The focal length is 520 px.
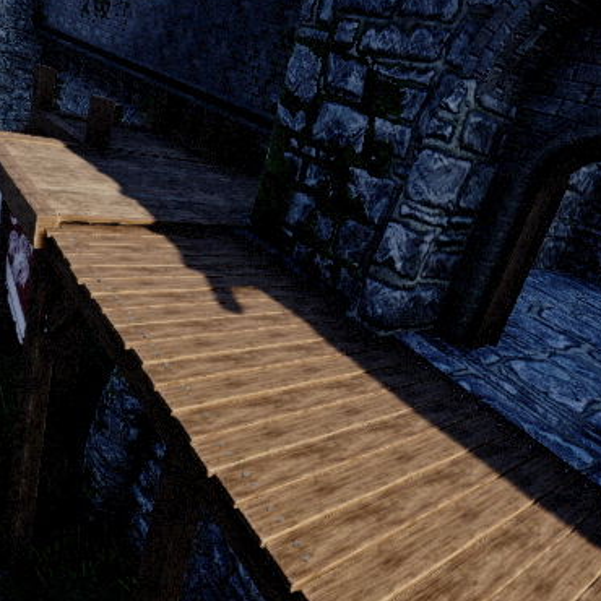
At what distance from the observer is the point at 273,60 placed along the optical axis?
10.7 meters

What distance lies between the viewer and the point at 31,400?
7629mm

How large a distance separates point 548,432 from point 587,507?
893mm

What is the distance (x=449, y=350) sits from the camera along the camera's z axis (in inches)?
242

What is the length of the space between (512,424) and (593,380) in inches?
84.9

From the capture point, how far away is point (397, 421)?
461 centimetres

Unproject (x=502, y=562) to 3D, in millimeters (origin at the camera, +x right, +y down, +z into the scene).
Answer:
(1351, 1730, 3433)

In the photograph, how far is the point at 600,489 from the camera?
4.45 metres

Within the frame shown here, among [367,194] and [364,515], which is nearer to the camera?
[364,515]

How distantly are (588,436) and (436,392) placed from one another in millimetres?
1593

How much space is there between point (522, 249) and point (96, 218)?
5.28m

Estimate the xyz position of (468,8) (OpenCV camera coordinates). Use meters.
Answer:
(1.73, -2.98, 5.06)

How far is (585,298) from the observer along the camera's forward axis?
1026cm

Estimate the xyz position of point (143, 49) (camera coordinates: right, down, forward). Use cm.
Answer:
(-427, -695, 1438)

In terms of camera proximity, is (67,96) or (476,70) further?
(67,96)

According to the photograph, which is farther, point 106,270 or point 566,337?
point 566,337

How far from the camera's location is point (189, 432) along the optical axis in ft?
12.5

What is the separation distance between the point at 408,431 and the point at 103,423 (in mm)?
6761

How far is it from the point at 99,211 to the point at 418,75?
4447 mm

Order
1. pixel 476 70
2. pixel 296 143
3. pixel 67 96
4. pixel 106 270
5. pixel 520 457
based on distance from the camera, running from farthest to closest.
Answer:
1. pixel 67 96
2. pixel 296 143
3. pixel 106 270
4. pixel 476 70
5. pixel 520 457

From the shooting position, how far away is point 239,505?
3336 millimetres

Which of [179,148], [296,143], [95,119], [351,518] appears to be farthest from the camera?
[179,148]

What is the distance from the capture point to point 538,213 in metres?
5.73
